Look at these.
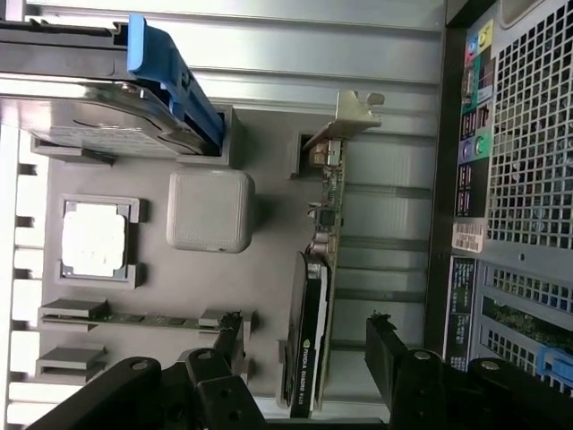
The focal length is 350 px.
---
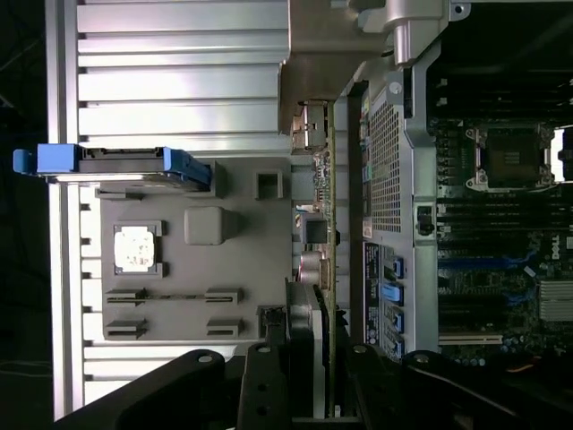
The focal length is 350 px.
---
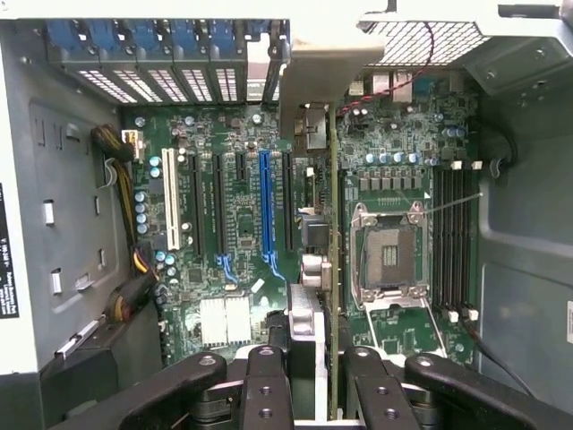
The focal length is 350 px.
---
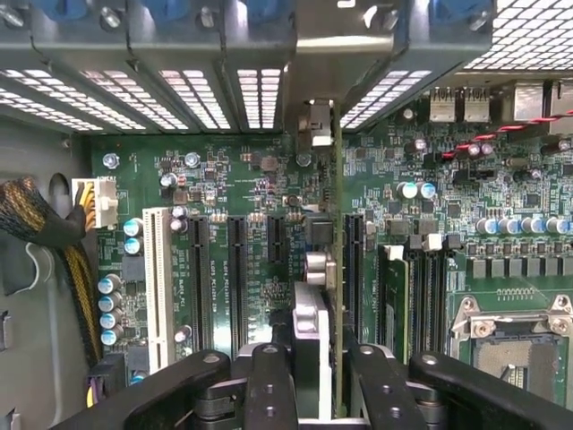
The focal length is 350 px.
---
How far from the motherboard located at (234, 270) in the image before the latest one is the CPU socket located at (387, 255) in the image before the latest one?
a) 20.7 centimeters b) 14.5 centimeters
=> b)
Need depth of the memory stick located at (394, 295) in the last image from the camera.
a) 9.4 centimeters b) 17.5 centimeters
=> b)
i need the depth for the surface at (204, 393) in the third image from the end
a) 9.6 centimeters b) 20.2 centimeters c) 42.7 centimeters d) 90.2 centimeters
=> a)
